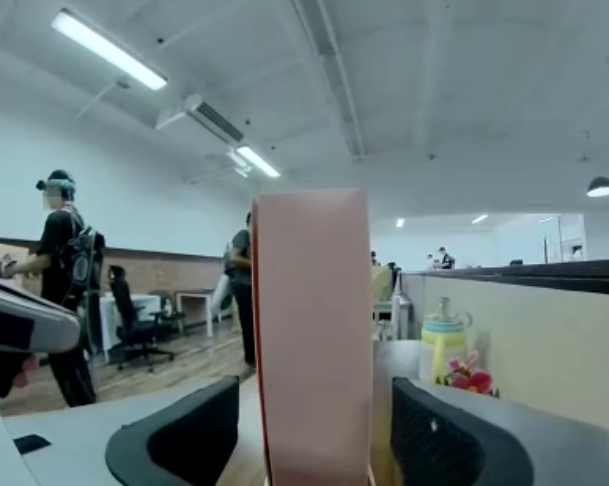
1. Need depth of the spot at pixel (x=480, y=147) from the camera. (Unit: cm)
382.3 cm.
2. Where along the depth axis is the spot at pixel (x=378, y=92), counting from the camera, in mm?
3070 mm.
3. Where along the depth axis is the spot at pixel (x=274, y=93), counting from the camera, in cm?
299.6 cm.
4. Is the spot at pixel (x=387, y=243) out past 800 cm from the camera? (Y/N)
N.
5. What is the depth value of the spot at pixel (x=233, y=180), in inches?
206.2 in.
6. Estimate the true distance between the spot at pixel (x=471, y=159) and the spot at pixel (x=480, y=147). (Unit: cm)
32.1 cm.
